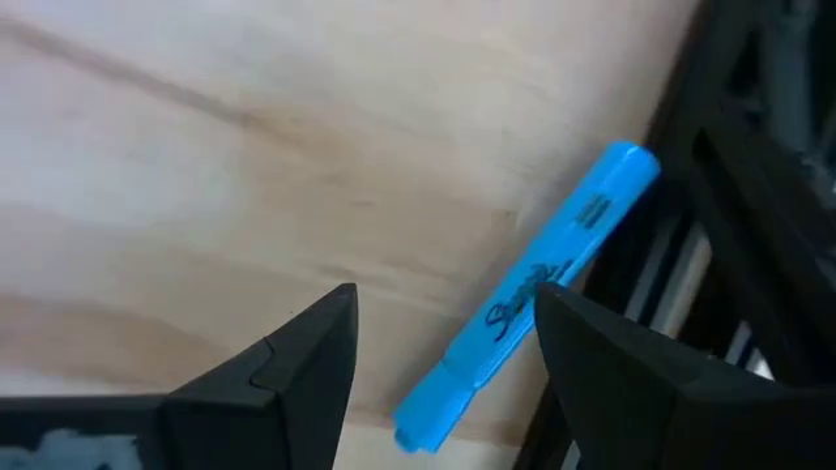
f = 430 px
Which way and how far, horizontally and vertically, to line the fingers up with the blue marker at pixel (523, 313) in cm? 2.2 right; 1.3 down
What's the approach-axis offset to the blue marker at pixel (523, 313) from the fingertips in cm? 1.7
